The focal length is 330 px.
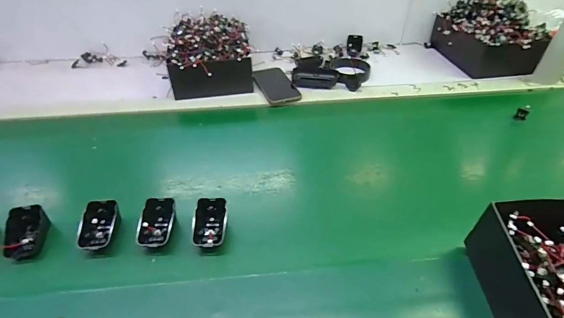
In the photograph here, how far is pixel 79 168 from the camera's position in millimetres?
854

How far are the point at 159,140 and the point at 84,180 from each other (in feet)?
0.71

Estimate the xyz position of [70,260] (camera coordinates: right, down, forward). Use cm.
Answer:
(-28.1, 13.5, 43.4)

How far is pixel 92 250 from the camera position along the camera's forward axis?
0.44 m

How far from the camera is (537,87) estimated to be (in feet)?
2.52

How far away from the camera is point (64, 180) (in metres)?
0.85

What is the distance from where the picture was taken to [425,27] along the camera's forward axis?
3.081 feet

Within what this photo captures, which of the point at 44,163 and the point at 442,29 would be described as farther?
the point at 442,29

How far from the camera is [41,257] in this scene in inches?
17.28

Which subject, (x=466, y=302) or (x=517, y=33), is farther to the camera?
(x=517, y=33)

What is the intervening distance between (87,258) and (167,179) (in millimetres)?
537

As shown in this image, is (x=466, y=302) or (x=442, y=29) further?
(x=442, y=29)

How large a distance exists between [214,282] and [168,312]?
62 millimetres

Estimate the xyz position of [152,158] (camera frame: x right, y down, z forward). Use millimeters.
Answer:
(-369, -1, 927)

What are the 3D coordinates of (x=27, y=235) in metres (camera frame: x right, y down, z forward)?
(-0.359, 0.107, 0.460)

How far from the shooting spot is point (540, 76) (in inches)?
30.08

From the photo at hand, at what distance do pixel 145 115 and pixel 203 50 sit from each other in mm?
264

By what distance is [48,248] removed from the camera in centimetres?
44.7

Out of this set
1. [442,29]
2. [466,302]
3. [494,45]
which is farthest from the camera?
[442,29]

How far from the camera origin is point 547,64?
752 millimetres

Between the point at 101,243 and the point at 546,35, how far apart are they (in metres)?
0.99

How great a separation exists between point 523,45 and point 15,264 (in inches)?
40.26

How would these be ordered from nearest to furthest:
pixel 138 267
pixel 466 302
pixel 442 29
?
pixel 466 302, pixel 138 267, pixel 442 29
